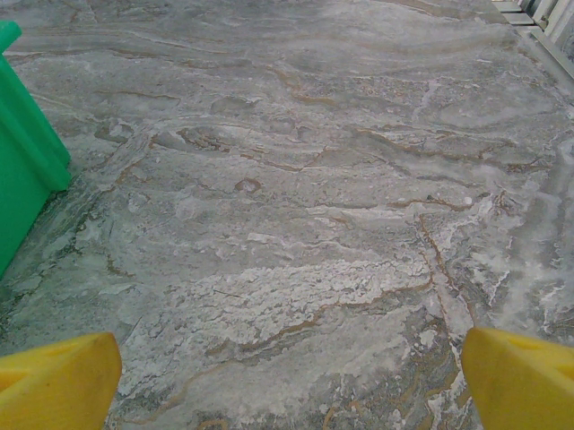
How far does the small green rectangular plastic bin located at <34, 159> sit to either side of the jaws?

left 127 millimeters

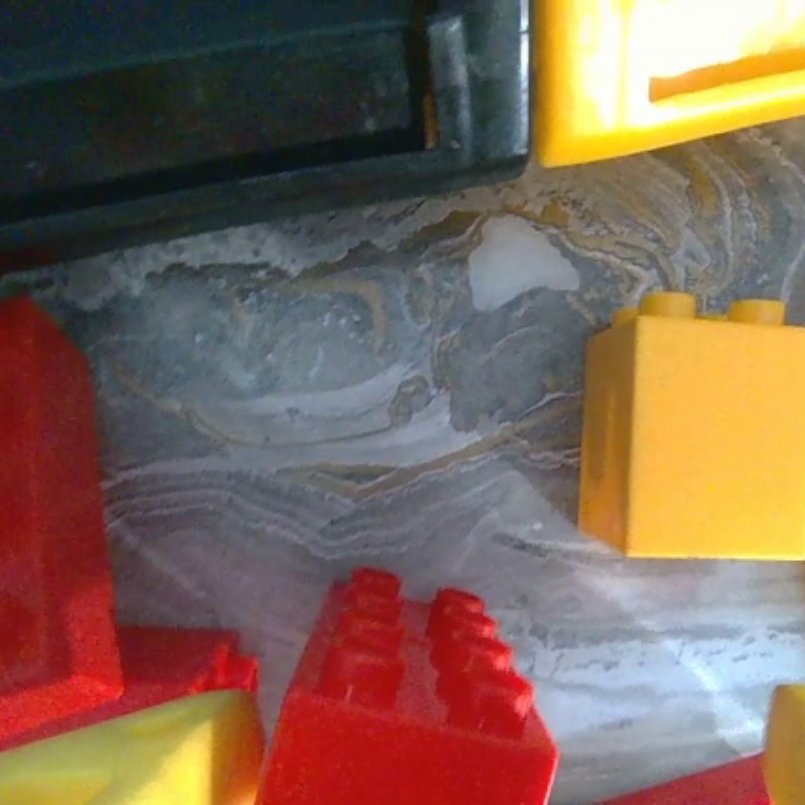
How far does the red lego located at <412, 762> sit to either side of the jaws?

left 11 millimeters

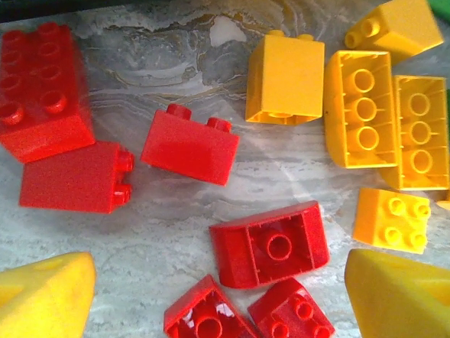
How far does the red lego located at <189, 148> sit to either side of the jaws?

left 10 millimeters

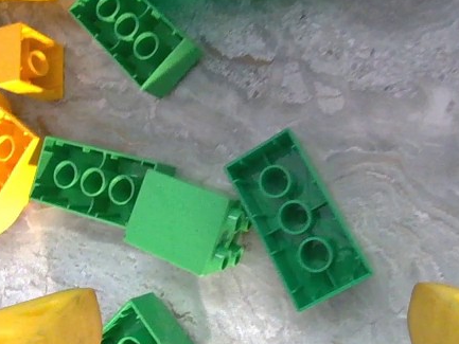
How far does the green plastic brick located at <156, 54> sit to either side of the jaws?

left 44 millimeters

